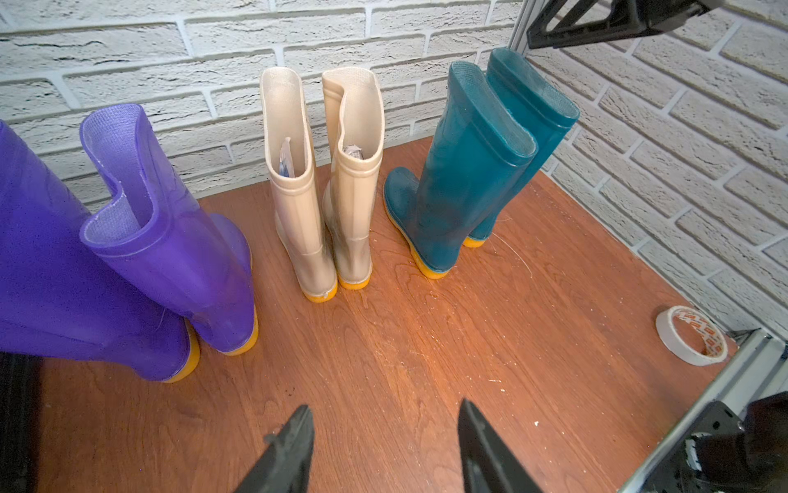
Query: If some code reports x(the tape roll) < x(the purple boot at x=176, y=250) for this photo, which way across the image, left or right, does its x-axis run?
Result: left
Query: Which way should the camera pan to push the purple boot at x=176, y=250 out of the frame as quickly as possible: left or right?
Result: right
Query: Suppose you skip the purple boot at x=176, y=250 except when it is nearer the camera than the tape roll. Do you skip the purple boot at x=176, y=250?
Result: no
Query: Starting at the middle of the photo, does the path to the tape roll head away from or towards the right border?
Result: towards
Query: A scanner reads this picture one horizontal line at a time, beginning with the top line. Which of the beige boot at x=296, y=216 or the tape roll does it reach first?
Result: the beige boot
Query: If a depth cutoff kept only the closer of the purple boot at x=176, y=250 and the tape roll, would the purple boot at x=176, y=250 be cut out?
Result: no
